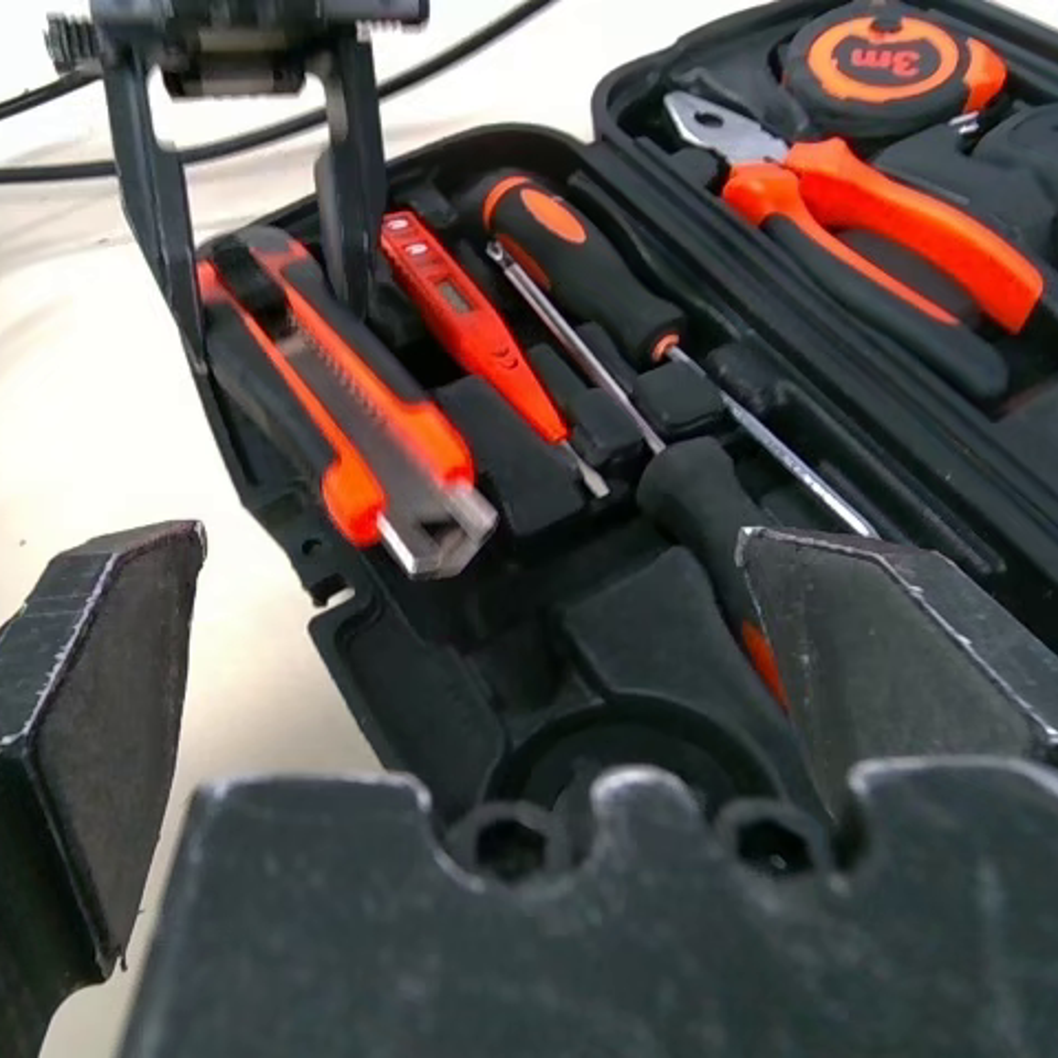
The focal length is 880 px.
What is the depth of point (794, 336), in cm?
22.2
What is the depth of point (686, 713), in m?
0.179
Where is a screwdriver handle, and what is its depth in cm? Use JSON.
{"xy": [554, 243], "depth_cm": 25.7}
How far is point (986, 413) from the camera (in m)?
0.208
